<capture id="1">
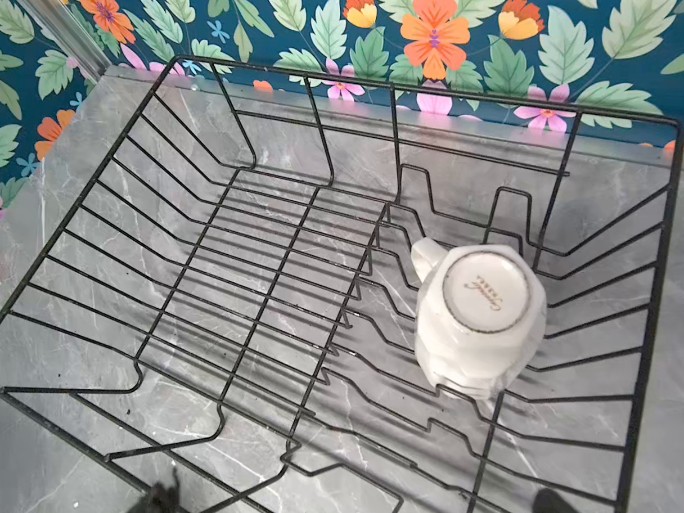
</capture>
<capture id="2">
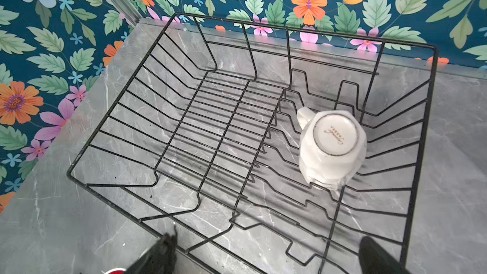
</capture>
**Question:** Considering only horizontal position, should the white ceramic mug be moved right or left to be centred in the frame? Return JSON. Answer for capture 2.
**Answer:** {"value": "left"}

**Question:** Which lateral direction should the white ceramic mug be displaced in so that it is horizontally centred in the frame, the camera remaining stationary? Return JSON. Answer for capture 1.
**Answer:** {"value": "left"}

